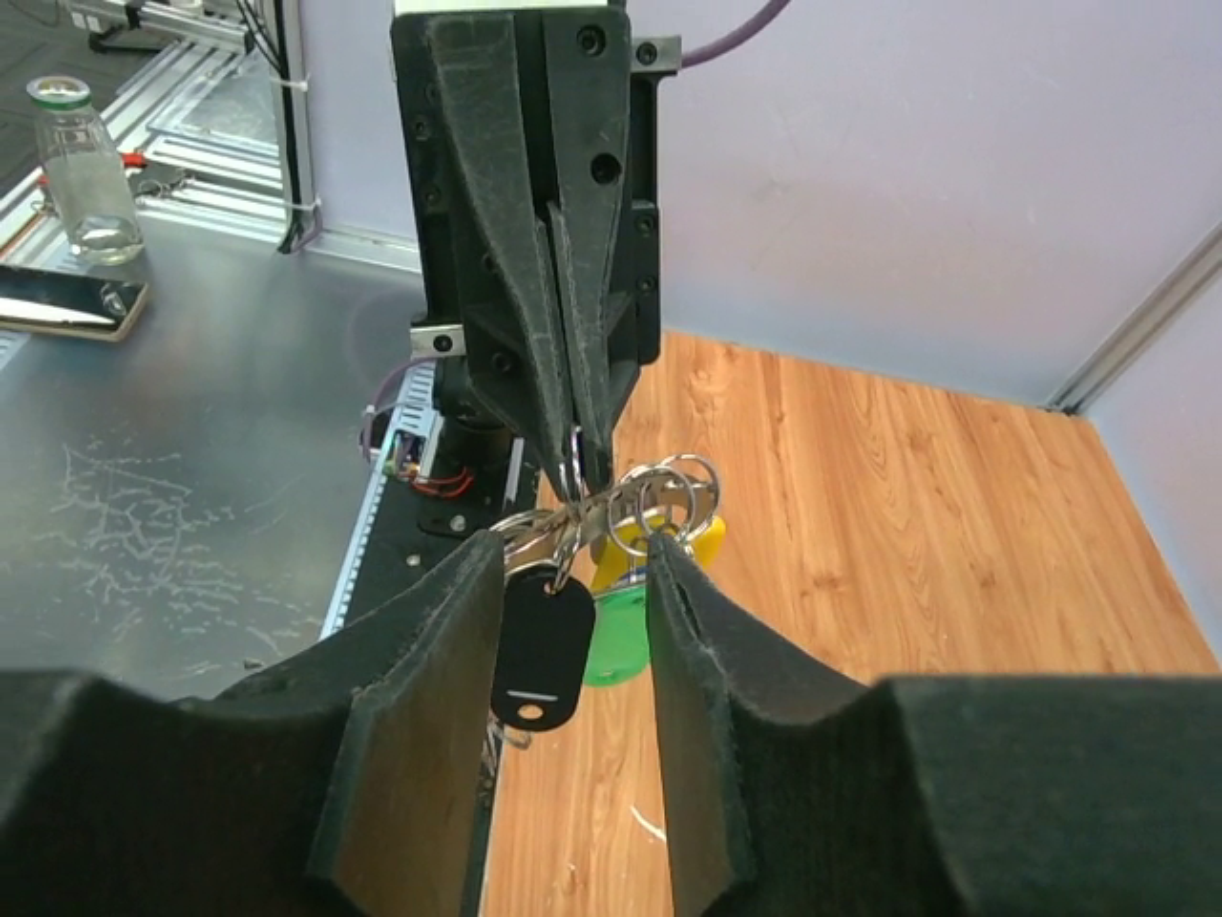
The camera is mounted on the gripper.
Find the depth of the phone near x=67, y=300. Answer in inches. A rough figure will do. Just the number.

28

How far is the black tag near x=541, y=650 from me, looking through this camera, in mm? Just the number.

170

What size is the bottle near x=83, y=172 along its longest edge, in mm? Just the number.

176

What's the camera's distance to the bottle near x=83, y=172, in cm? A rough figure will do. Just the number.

71

